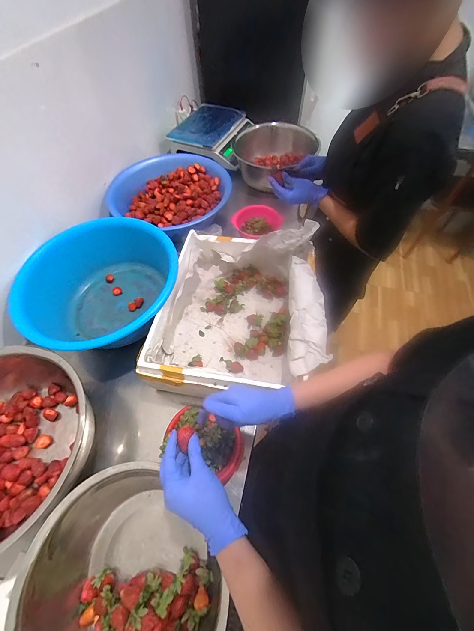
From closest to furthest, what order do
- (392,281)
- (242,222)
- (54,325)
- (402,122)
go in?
(402,122)
(54,325)
(242,222)
(392,281)

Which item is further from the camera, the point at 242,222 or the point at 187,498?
the point at 242,222

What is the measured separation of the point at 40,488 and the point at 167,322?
0.416 m

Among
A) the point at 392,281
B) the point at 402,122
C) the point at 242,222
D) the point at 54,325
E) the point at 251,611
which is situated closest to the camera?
the point at 251,611

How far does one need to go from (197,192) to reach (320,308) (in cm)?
59.3

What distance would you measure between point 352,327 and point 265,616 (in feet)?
4.568

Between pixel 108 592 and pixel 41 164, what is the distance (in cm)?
127.8

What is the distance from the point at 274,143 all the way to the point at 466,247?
4.540 feet

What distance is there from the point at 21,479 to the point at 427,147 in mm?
1062

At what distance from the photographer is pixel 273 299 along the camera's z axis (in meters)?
0.752

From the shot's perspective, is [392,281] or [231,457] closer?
[231,457]

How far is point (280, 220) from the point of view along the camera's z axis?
86.9 centimetres

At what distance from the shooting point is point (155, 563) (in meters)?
0.475

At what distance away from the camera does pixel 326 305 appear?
2.859 feet

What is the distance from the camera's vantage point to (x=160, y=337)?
0.610m

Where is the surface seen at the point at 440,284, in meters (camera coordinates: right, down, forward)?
(1.268, -0.196, 1.622)

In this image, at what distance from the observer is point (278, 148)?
1.079 metres

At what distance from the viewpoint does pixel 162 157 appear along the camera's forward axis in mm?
920

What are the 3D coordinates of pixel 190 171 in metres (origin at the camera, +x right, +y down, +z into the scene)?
(-0.169, -0.525, 0.944)

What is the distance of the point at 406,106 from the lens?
478 millimetres

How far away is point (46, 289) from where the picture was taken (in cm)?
68.2

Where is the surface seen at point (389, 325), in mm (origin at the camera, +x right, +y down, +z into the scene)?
(890, 61, 1519)
